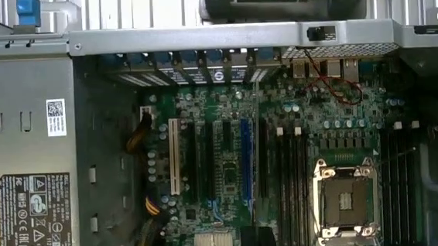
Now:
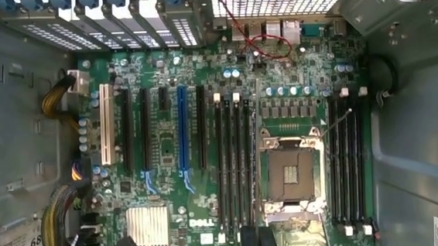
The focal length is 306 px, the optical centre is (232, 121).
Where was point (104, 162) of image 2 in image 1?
[173, 193]
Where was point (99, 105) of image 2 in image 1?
[168, 139]
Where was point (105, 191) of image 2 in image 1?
[171, 218]
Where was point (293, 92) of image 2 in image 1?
[349, 125]
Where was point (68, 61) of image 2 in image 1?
[137, 96]
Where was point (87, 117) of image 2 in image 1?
[154, 149]
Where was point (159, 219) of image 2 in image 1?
[224, 244]
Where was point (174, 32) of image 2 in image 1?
[249, 75]
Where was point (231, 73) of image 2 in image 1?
[292, 108]
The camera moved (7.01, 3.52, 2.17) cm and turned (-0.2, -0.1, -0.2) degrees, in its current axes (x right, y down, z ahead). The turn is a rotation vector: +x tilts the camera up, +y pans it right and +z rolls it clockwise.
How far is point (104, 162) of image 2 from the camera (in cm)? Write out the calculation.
Same point in image 1: (173, 193)
Lens distortion: small
With the camera's turn undone = (173, 193) rotated by (0.2, 0.1, 0.2) degrees = (173, 192)
Disparity in x = 173 − 104 = 69 px
Pixels from centre = 173 − 232 = -59 px
Depth = (focal length × move right − pixels from centre × move ahead) / disparity = (306 × 7.01 − (-59) × 2.17) / 69 = (2145.06 − (-128.03)) / 69 = 2273.09 / 69 = 32.9 cm
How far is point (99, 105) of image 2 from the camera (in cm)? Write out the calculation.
Same point in image 1: (168, 139)
Lens distortion: small
With the camera's turn undone = (168, 139) rotated by (0.2, 0.1, 0.2) degrees = (169, 138)
Disparity in x = 169 − 99 = 70 px
Pixels from centre = 169 − 232 = -63 px
Depth = (focal length × move right − pixels from centre × move ahead) / disparity = (306 × 7.01 − (-63) × 2.17) / 70 = (2145.06 − (-136.71)) / 70 = 2281.77 / 70 = 32.6 cm
